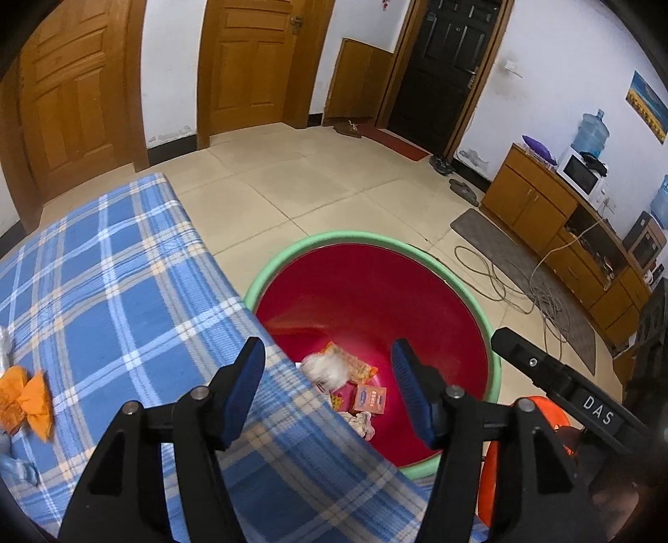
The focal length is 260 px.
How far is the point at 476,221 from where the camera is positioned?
150.1cm

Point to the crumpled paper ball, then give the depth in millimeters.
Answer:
[324,368], 371 millimeters

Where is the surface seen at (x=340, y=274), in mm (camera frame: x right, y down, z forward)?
(12, -2, 304)

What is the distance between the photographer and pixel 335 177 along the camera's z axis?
1448 millimetres

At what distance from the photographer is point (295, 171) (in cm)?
140.8

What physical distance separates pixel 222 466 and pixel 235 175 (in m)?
1.431

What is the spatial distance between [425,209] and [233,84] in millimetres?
1626

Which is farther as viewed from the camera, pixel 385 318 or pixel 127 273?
pixel 385 318

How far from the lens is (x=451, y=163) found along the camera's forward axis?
2.070 meters

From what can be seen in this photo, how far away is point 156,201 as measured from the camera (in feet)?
0.768

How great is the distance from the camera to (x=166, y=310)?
16.0cm

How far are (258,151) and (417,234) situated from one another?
113.5 centimetres

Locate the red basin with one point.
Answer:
(439, 334)

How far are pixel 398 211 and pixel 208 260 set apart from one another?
128.3cm

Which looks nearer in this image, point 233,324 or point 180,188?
point 233,324

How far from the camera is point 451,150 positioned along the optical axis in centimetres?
201.1

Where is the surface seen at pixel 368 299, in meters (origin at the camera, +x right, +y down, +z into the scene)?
(0.051, 0.032, 0.346)

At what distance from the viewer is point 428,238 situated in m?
1.243

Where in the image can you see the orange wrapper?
(27,399)

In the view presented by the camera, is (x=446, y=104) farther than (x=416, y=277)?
Yes
